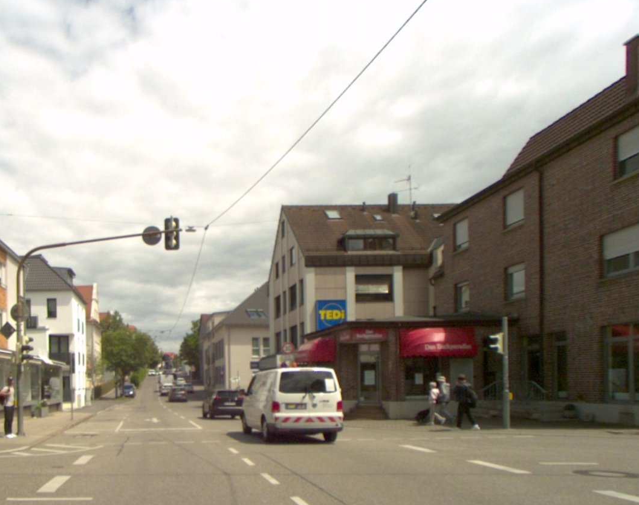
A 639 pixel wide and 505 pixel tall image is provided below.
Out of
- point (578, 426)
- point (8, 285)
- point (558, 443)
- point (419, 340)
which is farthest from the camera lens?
point (8, 285)

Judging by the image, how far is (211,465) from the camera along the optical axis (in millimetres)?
10099

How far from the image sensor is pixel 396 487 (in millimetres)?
8429

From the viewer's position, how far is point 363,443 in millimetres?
14992

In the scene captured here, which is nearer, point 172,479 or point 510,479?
point 172,479

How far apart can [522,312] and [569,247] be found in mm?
3252

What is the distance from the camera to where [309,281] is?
39420 mm

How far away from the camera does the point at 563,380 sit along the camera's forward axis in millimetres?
24962

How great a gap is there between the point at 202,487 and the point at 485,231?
2228cm

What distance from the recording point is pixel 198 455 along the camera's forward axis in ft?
38.7

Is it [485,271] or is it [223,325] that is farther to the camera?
[223,325]

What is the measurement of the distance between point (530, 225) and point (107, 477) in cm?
2060

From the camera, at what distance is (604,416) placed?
20.4 m

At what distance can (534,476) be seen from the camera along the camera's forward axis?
987cm

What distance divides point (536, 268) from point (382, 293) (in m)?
16.9

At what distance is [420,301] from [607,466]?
3037cm

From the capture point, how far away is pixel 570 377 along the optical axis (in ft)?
72.3

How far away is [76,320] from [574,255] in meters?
34.0

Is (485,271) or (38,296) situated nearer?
(485,271)

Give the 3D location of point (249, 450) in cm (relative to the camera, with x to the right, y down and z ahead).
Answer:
(-160, 464, 1275)

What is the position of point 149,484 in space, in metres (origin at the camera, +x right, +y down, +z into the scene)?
(-2.58, 3.52, 7.80)

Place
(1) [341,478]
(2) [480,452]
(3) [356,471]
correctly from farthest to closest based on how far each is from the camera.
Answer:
1. (2) [480,452]
2. (3) [356,471]
3. (1) [341,478]

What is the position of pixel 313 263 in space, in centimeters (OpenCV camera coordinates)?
(-74, 77, 3961)
